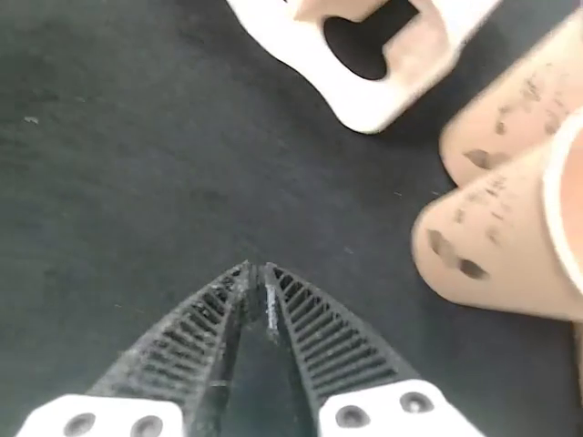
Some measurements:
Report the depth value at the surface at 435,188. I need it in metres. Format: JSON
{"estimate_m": 0.225}

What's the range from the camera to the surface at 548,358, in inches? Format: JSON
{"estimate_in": 8.6}

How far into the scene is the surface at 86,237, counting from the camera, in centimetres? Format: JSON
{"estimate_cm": 15.7}

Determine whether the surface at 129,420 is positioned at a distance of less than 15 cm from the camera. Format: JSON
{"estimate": true}

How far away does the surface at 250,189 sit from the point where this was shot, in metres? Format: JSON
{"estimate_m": 0.186}

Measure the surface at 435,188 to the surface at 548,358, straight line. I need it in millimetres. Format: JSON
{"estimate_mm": 106}

